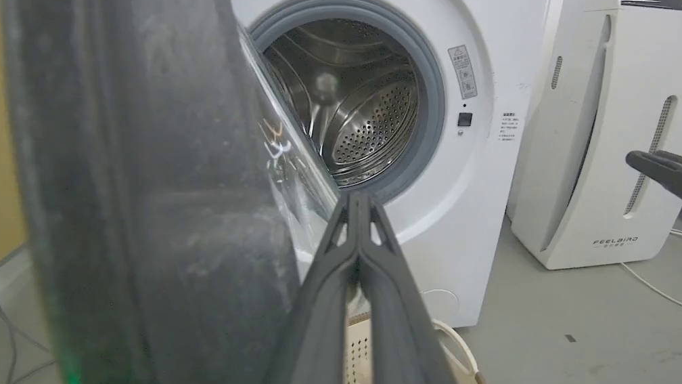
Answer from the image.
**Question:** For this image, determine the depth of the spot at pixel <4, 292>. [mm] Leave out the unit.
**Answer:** 868

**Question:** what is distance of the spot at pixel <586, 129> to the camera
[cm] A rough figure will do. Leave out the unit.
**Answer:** 73

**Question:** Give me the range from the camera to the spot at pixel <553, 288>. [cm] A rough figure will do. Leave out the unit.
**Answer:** 84

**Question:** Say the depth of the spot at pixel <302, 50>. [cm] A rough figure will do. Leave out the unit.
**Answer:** 78

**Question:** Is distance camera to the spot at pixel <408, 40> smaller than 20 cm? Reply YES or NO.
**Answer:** NO.

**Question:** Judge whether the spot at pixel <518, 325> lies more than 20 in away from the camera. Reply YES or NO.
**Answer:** YES.

